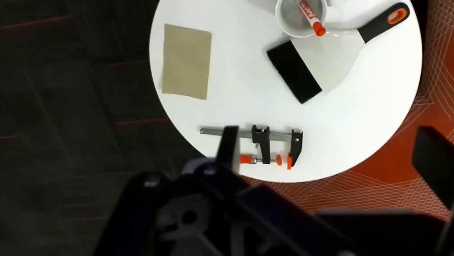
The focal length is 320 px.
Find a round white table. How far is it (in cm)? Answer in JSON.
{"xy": [245, 60], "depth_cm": 71.8}
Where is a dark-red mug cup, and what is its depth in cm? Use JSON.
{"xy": [291, 20], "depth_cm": 65.9}
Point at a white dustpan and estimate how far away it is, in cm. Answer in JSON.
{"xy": [333, 60], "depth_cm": 69.0}
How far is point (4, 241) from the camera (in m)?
2.113
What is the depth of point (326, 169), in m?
0.836
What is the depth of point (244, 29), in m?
0.688
